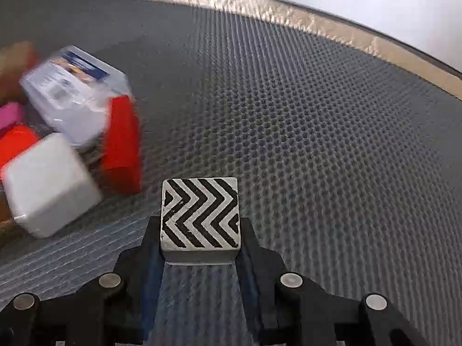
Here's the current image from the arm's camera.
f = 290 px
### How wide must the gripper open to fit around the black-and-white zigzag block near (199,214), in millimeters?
Around 30 mm, I'd say.

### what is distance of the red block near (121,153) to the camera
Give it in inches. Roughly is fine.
7 in from the camera.

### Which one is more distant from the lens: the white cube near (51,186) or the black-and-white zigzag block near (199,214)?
The white cube is deeper.

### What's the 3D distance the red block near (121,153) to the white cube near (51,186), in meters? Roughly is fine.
Somewhere around 0.05 m.

